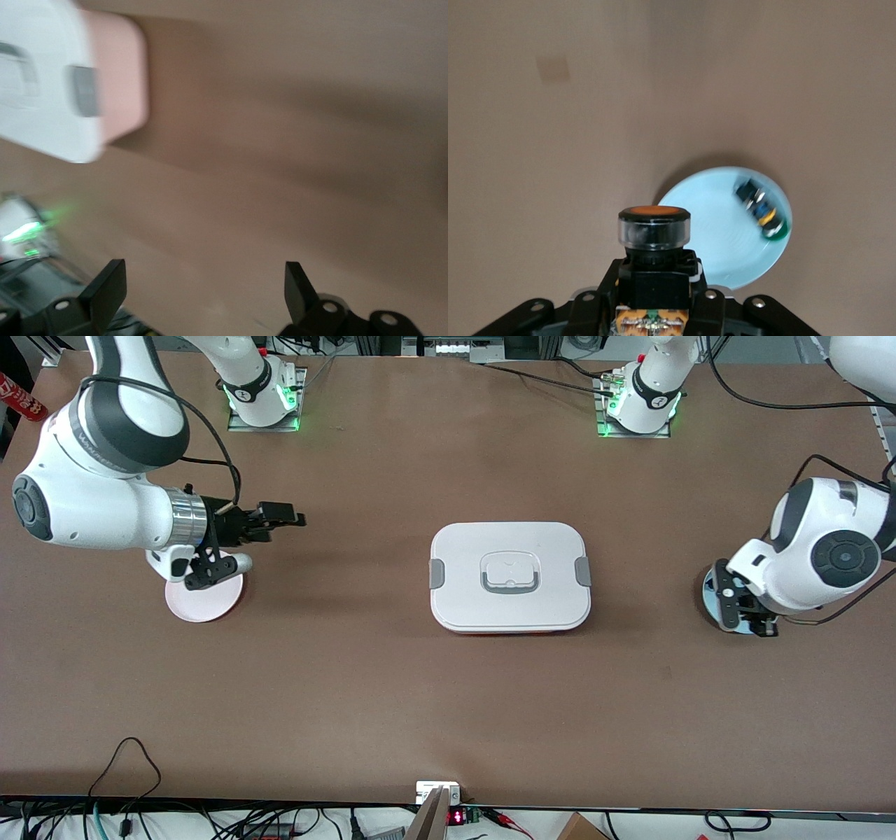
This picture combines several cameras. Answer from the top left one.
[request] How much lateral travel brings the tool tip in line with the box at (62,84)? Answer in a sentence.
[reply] The lateral offset of the box at (62,84) from the gripper fingertips is 206 millimeters left.
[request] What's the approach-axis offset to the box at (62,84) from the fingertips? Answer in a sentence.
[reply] For the fingertips to be even with the box at (62,84), the arm must advance 217 millimeters.
